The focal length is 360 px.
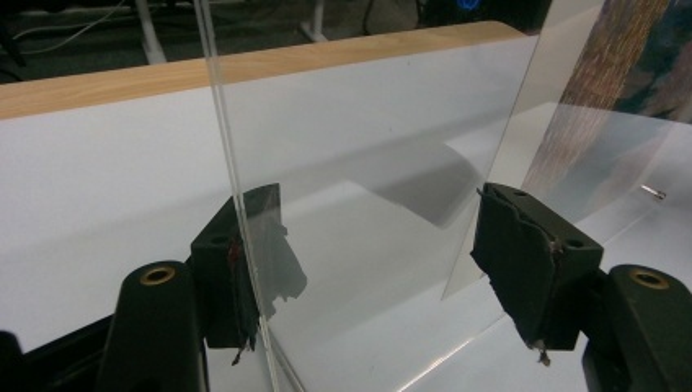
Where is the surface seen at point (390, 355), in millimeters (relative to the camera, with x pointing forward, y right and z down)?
(182, 23, 82)

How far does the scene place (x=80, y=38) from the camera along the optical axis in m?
1.520

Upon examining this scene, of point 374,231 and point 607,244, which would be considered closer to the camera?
point 374,231

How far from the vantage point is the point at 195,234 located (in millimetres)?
215

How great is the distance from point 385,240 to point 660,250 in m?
0.261

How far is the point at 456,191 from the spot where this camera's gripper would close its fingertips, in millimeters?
29

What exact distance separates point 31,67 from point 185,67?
145.3cm

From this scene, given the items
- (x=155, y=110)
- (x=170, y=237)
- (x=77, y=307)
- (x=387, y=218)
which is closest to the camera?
(x=387, y=218)

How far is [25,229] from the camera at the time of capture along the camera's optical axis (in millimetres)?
203

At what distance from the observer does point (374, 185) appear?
0.301ft

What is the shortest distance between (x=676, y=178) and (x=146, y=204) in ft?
1.451

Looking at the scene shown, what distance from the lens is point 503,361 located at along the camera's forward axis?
187 millimetres

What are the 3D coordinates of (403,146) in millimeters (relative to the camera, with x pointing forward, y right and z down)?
(90, 15, -13)

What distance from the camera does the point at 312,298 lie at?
0.109 m

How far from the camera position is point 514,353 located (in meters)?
0.191

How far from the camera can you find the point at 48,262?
0.191 meters

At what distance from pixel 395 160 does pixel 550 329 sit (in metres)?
0.051

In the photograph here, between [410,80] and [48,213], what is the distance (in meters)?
0.238

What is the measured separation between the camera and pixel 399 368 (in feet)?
0.586

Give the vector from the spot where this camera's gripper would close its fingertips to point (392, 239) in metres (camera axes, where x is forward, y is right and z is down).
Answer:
(0.005, 0.005, 0.012)

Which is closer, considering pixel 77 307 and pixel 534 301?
pixel 534 301

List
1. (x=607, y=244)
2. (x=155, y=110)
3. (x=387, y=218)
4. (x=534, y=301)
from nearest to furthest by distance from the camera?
(x=534, y=301)
(x=387, y=218)
(x=607, y=244)
(x=155, y=110)

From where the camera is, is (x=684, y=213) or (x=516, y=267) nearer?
(x=516, y=267)

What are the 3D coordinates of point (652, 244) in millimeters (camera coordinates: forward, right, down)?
(261, 227, 36)

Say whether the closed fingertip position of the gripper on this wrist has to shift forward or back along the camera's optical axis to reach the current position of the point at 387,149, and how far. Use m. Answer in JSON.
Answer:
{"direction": "back", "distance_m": 0.024}

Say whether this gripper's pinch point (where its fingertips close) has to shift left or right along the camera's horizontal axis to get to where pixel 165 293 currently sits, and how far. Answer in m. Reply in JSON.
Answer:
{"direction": "left", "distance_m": 0.042}
